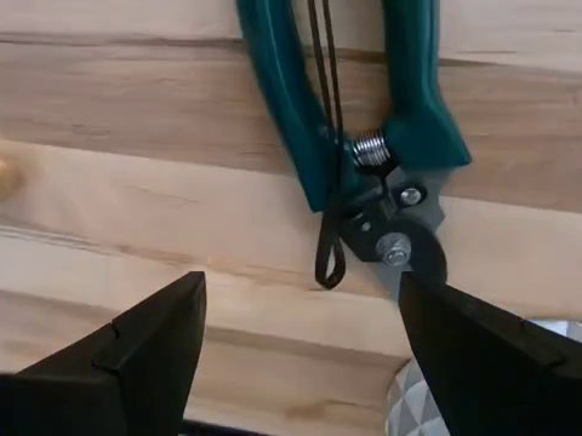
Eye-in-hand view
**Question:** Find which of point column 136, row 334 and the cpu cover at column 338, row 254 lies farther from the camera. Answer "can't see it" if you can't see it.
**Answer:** can't see it

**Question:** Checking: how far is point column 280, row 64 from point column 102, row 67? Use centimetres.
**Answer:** approx. 5.9 cm

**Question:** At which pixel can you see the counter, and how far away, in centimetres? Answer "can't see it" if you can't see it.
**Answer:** column 120, row 230, 15.3 cm

